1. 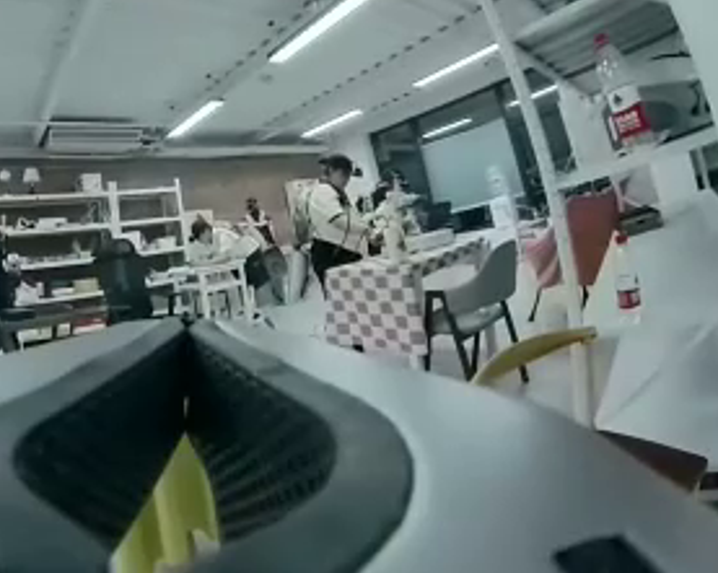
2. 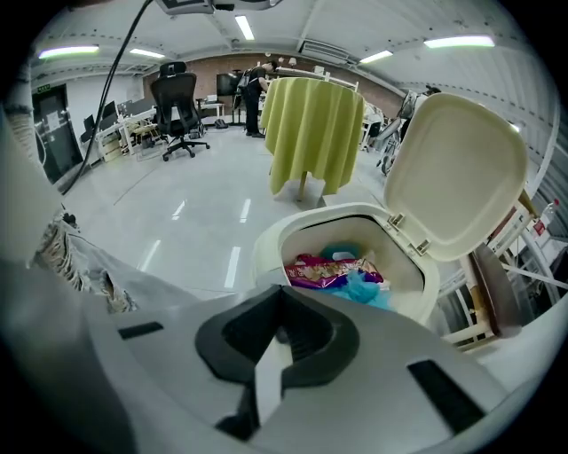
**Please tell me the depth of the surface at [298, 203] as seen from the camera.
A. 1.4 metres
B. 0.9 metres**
B

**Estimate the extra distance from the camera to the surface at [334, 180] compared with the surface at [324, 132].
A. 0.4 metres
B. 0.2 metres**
B

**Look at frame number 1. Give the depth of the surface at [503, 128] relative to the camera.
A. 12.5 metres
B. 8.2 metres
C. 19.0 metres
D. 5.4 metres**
D

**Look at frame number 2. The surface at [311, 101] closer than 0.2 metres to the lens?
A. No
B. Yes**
A

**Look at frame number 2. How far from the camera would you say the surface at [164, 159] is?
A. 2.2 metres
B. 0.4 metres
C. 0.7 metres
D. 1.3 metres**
D

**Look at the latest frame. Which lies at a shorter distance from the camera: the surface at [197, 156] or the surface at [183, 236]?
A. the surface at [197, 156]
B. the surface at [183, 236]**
B

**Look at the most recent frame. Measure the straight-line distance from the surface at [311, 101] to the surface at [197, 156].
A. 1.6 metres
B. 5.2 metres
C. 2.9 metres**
A

